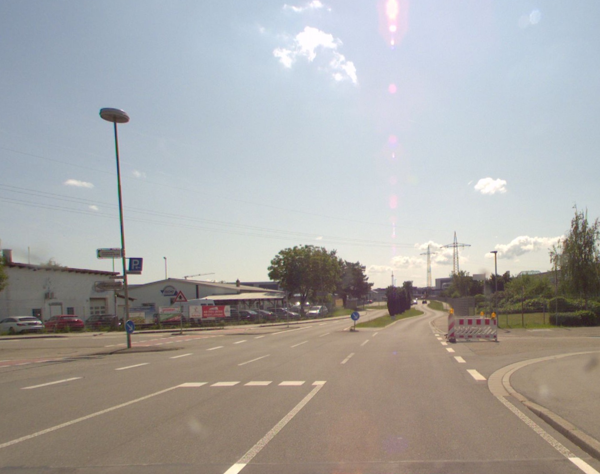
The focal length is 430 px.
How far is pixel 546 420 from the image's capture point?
4.96m

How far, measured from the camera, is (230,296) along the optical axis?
66.2 metres

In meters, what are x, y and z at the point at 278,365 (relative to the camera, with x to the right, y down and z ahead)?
(-0.55, 3.53, 12.07)

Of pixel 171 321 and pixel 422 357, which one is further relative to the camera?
pixel 171 321

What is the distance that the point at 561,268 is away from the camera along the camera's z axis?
2906 centimetres

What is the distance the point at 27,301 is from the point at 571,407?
156 ft

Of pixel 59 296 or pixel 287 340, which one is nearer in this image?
pixel 287 340

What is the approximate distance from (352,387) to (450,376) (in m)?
2.41

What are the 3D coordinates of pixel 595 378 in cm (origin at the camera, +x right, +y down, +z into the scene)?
(591, 272, 741)

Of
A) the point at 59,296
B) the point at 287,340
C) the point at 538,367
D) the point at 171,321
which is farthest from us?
the point at 59,296

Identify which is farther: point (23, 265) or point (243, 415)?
point (23, 265)

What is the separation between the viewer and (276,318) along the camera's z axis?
4666cm

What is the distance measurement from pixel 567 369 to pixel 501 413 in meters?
4.81

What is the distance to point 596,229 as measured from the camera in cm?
2801

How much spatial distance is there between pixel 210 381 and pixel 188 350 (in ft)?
31.5

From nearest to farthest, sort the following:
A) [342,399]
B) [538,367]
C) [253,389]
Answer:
[342,399]
[253,389]
[538,367]

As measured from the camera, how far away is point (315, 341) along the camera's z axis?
20.4 meters

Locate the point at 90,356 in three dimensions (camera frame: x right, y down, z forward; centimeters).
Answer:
(-836, 497, 1950)

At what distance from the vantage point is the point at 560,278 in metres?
30.1

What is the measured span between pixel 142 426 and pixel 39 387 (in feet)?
18.5

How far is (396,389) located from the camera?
7.77 m

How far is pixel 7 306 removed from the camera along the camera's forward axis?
42.1 metres

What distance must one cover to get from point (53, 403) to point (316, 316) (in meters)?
47.7
